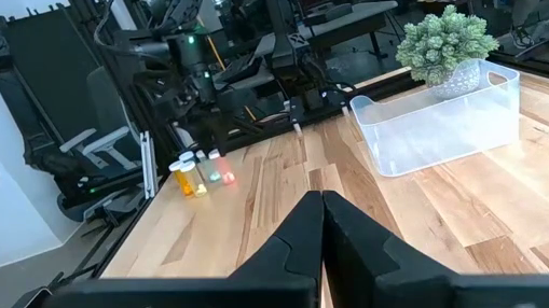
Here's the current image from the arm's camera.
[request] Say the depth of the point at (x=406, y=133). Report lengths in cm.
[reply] 40.7
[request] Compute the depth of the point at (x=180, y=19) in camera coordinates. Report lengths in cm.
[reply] 51.6
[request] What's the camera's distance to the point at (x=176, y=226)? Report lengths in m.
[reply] 0.544
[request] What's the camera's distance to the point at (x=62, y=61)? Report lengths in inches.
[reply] 107.2
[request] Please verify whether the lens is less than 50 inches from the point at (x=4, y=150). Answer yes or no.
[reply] no
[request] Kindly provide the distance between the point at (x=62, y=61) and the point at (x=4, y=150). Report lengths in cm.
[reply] 75.5
